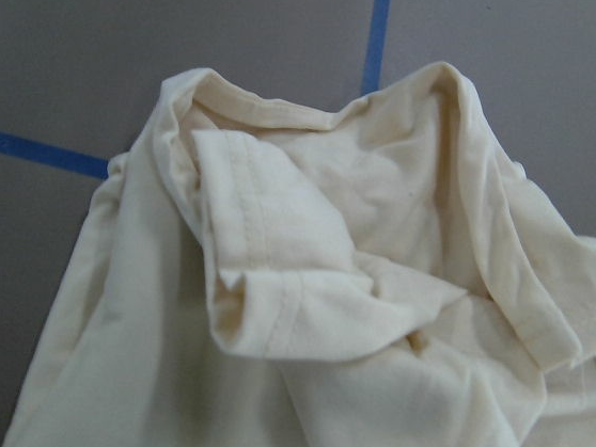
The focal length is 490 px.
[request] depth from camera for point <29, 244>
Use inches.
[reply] 8.4 in
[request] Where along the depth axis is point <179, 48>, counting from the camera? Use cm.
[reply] 26.5 cm
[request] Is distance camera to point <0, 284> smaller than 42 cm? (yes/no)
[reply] yes
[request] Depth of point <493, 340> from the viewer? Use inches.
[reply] 7.9 in
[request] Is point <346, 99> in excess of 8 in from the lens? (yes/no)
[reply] yes
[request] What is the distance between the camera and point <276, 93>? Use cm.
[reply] 26.9 cm
